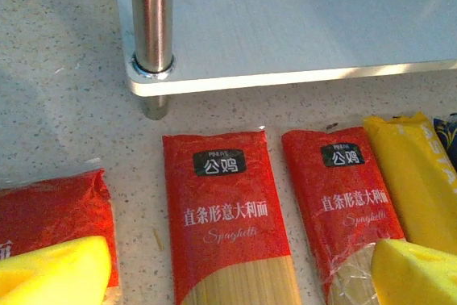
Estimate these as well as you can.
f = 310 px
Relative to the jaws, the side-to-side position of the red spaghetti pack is 8 mm to the left.
